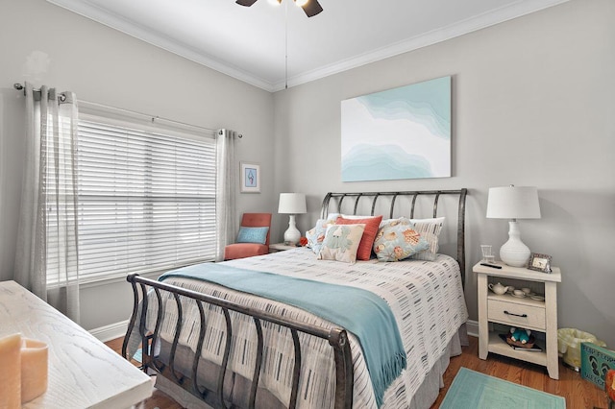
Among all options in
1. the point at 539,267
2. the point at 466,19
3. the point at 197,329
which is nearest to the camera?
the point at 197,329

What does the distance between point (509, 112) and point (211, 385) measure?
3.10 metres

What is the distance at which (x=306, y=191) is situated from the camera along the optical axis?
4.18 metres

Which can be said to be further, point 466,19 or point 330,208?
point 330,208

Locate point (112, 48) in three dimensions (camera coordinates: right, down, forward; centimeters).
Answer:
(-179, -144, 288)

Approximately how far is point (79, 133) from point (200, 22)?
149 centimetres

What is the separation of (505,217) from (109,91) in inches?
139

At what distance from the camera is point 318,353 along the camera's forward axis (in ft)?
4.20

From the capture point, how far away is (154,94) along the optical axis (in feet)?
10.5

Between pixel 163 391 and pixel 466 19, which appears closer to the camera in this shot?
pixel 163 391

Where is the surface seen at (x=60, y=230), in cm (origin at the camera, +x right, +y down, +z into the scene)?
(-195, 21, 246)

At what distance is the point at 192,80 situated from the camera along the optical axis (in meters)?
3.53

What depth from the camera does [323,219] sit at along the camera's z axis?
3549mm

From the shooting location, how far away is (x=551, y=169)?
2576mm

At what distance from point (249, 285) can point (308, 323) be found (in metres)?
0.50

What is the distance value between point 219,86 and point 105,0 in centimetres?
137

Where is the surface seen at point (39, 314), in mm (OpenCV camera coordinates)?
(-1032, 424, 1205)

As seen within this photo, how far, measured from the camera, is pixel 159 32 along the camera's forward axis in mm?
3127

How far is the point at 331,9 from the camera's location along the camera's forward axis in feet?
8.99

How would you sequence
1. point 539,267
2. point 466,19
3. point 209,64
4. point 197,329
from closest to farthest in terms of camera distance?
point 197,329 < point 539,267 < point 466,19 < point 209,64

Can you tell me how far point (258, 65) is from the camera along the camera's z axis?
389 cm

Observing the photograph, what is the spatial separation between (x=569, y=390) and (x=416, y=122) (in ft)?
7.99

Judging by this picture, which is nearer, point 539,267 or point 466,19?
point 539,267
